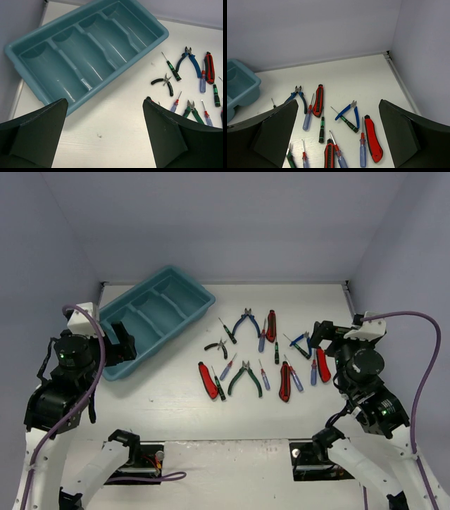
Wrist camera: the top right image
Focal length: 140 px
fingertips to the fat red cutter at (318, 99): 42.2 cm.
